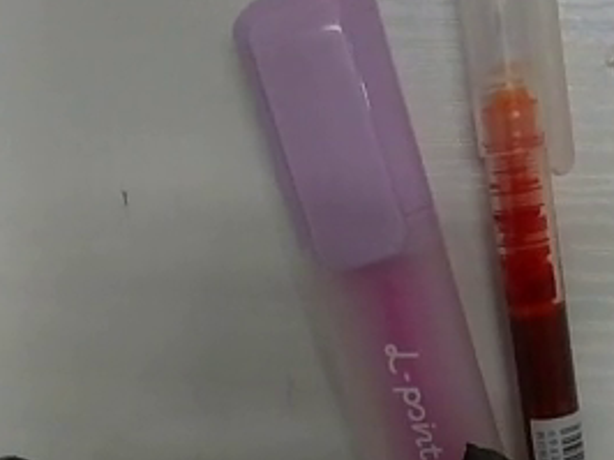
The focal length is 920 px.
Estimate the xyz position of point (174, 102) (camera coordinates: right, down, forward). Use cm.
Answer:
(-2.3, -2.2, 16.4)

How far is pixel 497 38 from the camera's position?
0.15 metres

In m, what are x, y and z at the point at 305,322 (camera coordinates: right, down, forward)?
(0.000, 0.017, 0.164)

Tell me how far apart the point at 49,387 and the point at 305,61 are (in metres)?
0.08

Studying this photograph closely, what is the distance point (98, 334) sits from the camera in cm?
17.2

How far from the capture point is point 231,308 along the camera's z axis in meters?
0.17

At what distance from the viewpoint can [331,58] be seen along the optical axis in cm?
15.6

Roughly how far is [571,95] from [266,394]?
7.3cm

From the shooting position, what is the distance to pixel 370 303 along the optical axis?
0.514ft

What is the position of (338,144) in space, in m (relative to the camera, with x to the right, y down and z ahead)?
(0.005, -0.014, 0.157)

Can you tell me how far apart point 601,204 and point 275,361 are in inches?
2.45

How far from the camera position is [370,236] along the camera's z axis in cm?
15.6

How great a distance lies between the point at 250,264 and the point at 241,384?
0.02 metres

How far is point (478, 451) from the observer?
14.1 cm

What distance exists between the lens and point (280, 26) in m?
0.16

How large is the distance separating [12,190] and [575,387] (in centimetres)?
10.7

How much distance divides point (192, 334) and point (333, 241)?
0.107 ft

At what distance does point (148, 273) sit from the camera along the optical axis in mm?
168
